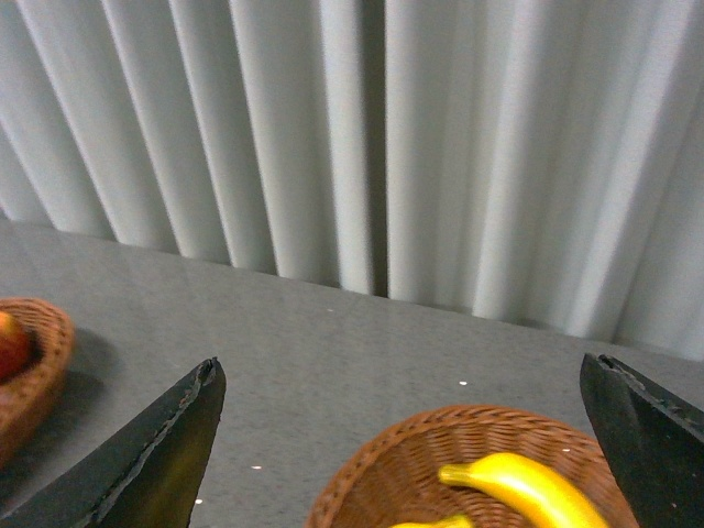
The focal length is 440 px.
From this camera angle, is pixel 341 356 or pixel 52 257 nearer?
pixel 341 356

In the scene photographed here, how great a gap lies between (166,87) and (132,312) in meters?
0.304

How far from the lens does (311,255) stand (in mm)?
648

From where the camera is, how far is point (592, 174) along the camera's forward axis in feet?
1.468

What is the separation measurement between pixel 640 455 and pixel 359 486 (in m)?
0.276

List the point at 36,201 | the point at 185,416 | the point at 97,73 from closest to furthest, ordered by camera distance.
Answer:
the point at 185,416, the point at 97,73, the point at 36,201

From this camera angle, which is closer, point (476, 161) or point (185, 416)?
point (185, 416)

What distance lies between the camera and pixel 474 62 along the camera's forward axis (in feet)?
1.424

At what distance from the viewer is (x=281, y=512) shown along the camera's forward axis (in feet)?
1.186

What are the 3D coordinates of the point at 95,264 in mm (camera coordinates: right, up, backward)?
(-418, 8, -705)

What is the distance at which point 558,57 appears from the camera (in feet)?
1.295

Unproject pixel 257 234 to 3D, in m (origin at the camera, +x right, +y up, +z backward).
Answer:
(-0.142, 0.052, -0.658)

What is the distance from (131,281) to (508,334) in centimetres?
54.5

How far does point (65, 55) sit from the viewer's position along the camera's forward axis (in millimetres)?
569

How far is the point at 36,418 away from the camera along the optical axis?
430 millimetres

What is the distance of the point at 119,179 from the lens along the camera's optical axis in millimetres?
679

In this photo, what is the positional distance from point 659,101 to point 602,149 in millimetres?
64
